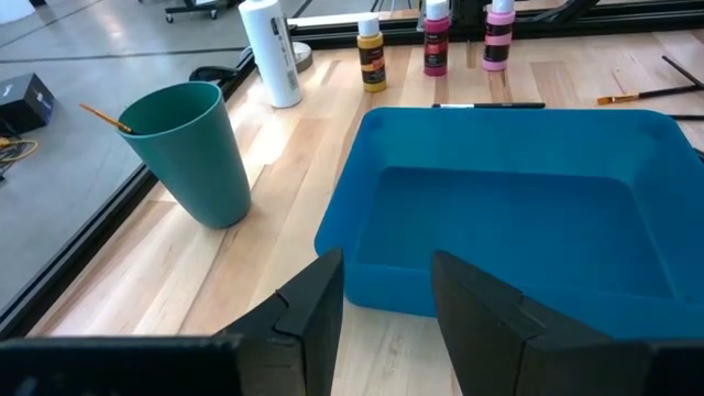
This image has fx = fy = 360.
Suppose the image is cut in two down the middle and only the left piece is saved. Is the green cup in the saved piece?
yes
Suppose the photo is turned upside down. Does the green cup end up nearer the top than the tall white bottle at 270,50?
yes
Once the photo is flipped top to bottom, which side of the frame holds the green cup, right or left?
left
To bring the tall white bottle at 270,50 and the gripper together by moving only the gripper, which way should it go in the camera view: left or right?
left
